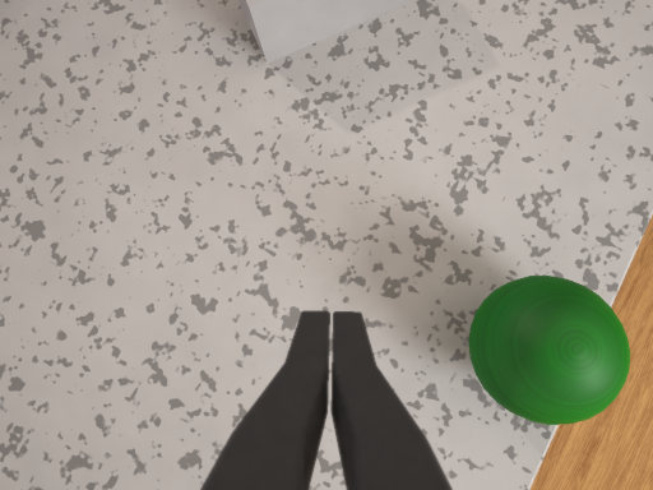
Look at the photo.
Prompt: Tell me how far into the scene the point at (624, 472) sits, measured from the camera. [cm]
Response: around 90.3 cm

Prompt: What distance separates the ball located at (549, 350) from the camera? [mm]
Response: around 180 mm

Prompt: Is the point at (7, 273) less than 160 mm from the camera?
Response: no

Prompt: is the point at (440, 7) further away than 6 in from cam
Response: yes

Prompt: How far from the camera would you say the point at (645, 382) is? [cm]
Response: around 93.3 cm

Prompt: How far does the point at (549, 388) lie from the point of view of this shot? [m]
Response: around 0.181 m

